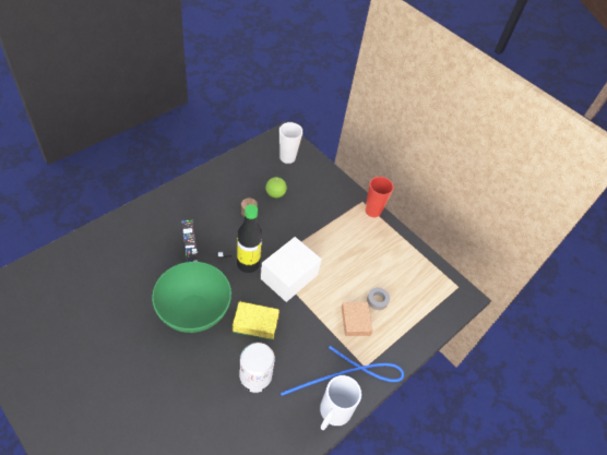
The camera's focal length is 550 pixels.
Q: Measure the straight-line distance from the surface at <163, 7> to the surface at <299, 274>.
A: 1.82 m
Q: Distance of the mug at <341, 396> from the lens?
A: 1.27 m
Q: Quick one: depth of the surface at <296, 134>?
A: 1.66 m
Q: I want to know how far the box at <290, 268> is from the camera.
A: 1.38 m
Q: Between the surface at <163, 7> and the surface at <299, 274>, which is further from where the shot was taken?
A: the surface at <163, 7>
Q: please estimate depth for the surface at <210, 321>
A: 1.34 m
